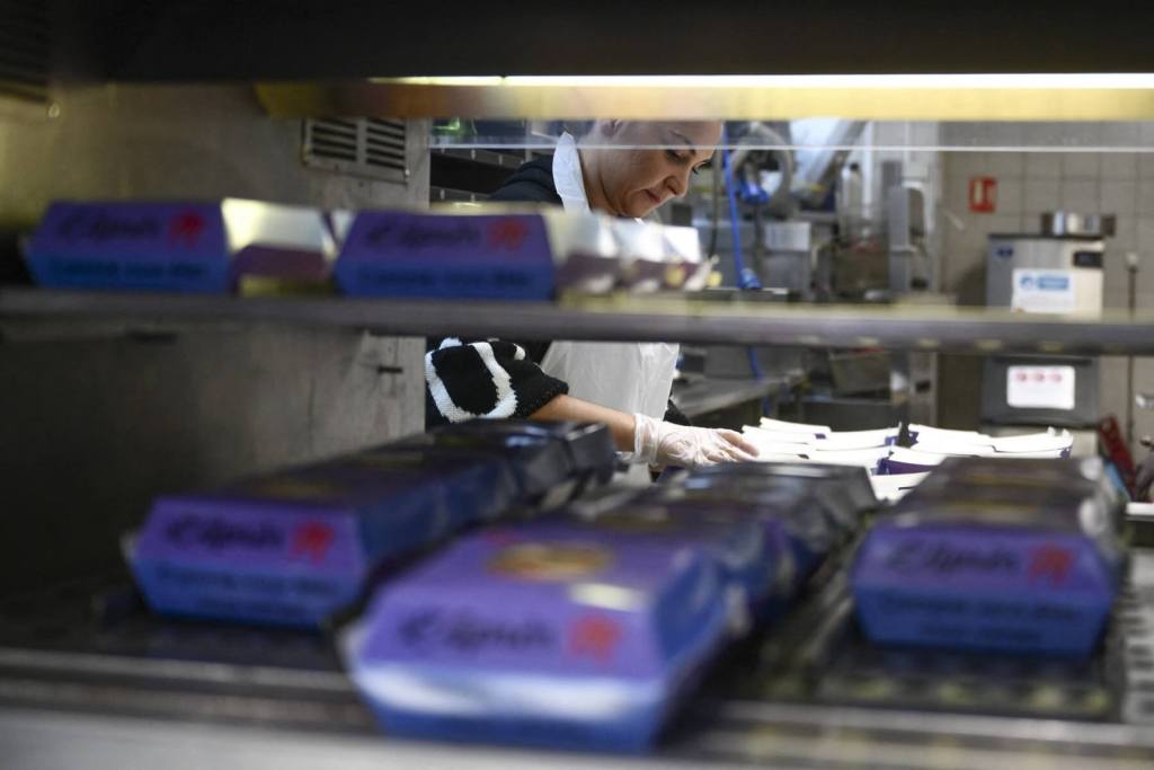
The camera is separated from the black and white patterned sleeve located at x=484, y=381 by 3.1 m.
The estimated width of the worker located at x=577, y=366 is 0.4 m.
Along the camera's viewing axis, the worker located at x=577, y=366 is 3.4 m out.
